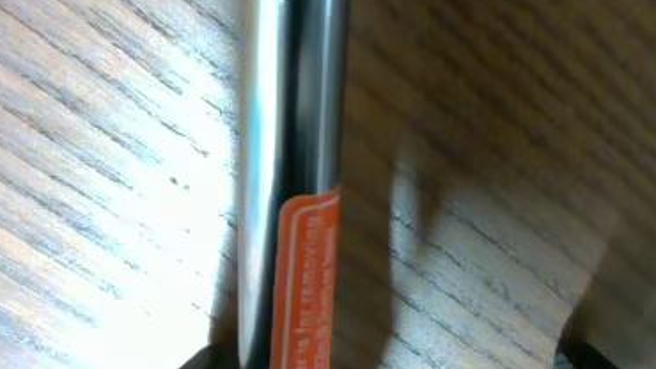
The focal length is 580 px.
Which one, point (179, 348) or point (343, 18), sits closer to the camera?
point (343, 18)

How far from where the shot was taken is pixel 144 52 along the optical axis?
80mm

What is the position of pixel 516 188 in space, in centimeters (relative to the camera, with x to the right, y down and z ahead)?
(2.7, 0.1, 7.9)

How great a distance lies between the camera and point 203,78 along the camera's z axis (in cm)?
8.0

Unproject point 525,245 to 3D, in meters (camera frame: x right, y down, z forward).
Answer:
(0.030, 0.009, 0.084)

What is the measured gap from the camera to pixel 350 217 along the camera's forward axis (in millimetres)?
87

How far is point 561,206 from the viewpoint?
0.08 m

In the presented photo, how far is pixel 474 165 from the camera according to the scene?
0.08 m

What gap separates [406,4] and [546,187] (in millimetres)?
32

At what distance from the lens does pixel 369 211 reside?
0.09 m

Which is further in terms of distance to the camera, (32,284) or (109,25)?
(32,284)

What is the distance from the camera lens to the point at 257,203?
0.08 meters

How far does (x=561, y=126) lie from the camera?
0.242 ft

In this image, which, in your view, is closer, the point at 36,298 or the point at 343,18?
the point at 343,18

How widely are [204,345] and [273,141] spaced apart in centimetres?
4.7

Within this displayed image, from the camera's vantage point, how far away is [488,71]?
0.07 metres

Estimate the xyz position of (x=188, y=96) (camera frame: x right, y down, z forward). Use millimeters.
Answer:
(-19, -12, 82)

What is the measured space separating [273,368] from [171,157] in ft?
0.11

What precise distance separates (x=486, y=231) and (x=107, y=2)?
6.0cm

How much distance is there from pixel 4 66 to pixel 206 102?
0.03 metres

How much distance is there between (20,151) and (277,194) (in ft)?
0.14
